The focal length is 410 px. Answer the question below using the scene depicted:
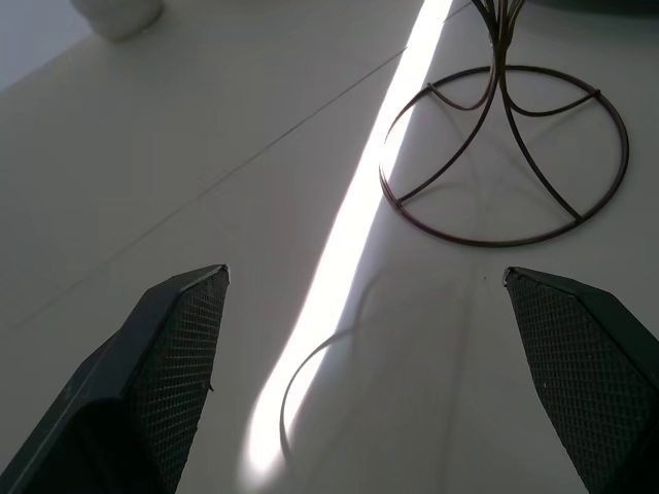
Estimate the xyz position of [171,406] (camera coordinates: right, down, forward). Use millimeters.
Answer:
(-26, 26, 67)

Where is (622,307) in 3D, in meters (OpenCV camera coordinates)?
(0.053, 0.011, 0.072)

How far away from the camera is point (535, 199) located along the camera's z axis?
0.217m

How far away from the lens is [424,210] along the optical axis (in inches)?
9.30

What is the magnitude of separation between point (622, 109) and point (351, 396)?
8.61 inches

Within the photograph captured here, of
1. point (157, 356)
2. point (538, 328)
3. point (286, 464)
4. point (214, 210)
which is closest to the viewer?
point (157, 356)

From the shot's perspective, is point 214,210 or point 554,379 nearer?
point 554,379

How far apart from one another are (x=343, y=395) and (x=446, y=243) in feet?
0.318

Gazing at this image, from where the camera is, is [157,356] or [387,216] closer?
[157,356]

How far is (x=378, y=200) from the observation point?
250 mm

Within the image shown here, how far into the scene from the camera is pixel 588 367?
2.78 inches

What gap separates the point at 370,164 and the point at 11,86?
19.26 inches

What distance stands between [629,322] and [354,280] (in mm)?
164

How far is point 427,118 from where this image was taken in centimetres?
27.2

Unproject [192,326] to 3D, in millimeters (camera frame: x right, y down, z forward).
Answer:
(-26, 15, 76)

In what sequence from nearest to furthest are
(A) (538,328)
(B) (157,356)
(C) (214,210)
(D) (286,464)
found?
(B) (157,356) → (A) (538,328) → (D) (286,464) → (C) (214,210)

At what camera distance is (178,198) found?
300 mm

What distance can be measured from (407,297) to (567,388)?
5.38 inches

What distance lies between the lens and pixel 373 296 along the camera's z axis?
8.63 inches

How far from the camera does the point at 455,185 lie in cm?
23.7

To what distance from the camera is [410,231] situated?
232mm

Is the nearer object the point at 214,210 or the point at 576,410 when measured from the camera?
the point at 576,410
